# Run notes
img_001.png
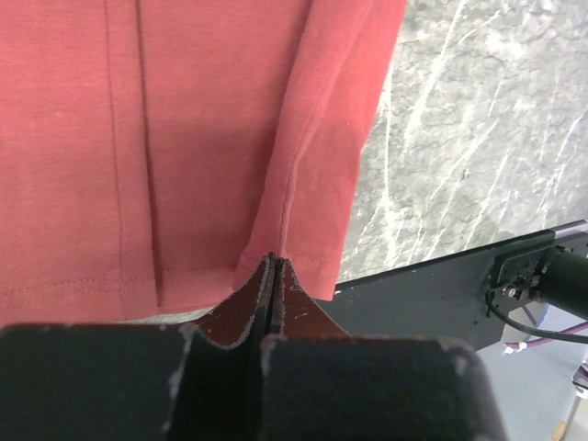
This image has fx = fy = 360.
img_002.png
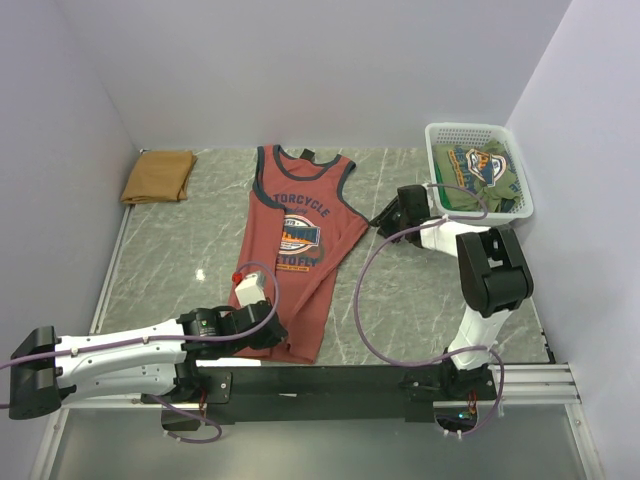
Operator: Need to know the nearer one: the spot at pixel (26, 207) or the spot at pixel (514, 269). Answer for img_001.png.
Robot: The spot at pixel (26, 207) is closer to the camera.
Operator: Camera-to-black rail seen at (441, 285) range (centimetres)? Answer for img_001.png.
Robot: That's 32.6cm.
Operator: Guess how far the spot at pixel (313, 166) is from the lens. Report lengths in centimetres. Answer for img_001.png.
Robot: Looks like 21.0cm.
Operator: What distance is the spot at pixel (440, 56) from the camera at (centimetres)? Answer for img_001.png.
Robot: Close to 24.5cm.
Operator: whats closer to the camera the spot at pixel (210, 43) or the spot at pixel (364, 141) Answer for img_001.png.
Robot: Looks like the spot at pixel (210, 43).
